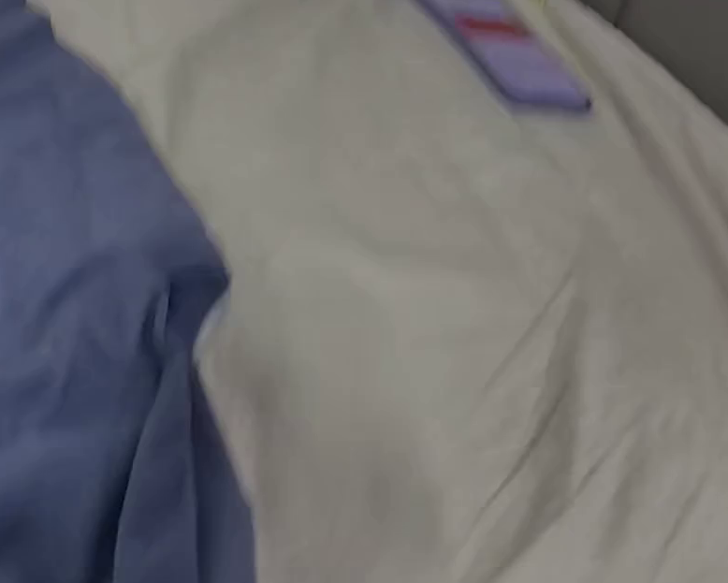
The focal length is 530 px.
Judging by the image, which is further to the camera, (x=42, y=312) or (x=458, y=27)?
(x=458, y=27)

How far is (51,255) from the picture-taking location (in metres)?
0.190

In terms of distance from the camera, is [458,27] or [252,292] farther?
[458,27]

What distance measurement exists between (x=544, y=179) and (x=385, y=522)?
0.215m

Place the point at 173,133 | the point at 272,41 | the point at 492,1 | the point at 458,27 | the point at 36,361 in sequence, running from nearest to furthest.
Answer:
the point at 36,361, the point at 173,133, the point at 272,41, the point at 458,27, the point at 492,1

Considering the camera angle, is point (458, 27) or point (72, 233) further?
point (458, 27)

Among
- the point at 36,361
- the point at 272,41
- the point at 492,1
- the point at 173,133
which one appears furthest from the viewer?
the point at 492,1

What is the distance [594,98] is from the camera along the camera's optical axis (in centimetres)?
37.4

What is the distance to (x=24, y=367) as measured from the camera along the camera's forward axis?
160 mm

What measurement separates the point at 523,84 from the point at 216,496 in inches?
12.92

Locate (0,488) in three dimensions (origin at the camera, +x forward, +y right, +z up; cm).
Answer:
(15.3, -13.1, -7.2)

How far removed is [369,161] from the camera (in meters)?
0.271

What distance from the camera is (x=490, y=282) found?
24.6cm

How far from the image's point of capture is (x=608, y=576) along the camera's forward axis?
0.602 ft

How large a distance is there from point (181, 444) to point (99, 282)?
71 millimetres

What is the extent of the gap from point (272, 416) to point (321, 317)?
4.7cm

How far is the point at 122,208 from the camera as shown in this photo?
0.703ft

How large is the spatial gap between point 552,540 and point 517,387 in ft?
0.202

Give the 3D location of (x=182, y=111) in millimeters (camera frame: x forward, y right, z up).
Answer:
(263, -88, 97)

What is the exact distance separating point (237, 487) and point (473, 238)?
0.161 metres

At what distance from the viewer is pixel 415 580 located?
164mm

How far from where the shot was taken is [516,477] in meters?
0.195

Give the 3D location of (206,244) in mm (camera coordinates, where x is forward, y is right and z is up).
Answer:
(215, -64, 20)
